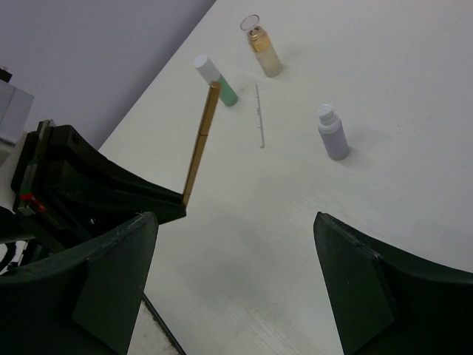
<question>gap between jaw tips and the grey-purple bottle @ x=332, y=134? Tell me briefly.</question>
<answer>Distance from the fingertips to the grey-purple bottle @ x=332, y=134: 10.9 inches.</answer>
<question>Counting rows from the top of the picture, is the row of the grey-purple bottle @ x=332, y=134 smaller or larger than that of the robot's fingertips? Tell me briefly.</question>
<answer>The row number is smaller for the grey-purple bottle @ x=332, y=134.</answer>
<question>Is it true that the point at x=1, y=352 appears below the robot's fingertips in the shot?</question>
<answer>Yes.</answer>
